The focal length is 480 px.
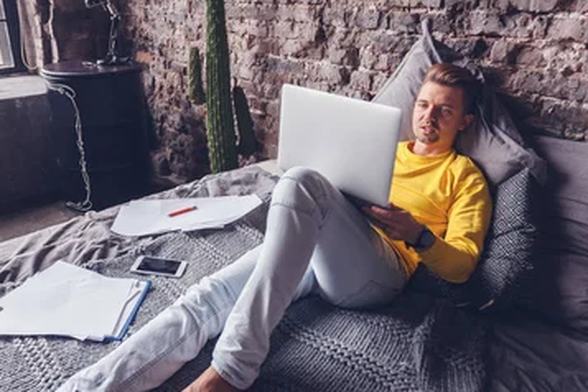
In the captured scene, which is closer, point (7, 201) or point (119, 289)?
point (119, 289)

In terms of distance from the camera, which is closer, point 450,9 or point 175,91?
point 450,9

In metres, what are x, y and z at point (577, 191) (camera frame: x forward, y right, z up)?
(1.32, 0.75, 0.01)

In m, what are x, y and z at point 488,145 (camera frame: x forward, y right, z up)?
(1.43, 0.57, 0.15)

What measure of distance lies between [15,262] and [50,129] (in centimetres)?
168

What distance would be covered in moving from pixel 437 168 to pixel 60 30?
2.58 meters

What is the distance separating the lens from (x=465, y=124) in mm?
1466

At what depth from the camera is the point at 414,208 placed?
56.0 inches

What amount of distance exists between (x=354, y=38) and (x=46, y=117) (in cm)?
192

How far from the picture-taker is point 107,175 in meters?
2.68

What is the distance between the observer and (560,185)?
135cm

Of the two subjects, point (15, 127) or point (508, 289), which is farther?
point (15, 127)

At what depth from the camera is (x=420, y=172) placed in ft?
4.79

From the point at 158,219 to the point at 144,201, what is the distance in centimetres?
17

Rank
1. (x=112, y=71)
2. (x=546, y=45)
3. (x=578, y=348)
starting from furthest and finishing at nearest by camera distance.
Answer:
(x=112, y=71)
(x=546, y=45)
(x=578, y=348)

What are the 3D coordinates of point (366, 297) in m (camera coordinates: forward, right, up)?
(1.22, 0.18, -0.25)

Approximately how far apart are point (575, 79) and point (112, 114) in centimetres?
212

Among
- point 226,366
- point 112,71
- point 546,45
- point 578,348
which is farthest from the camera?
point 112,71

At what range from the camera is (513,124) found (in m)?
1.46

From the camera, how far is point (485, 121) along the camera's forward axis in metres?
1.46

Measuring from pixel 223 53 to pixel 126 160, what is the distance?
3.02ft

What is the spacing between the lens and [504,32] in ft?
4.97

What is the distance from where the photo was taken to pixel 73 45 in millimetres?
2980
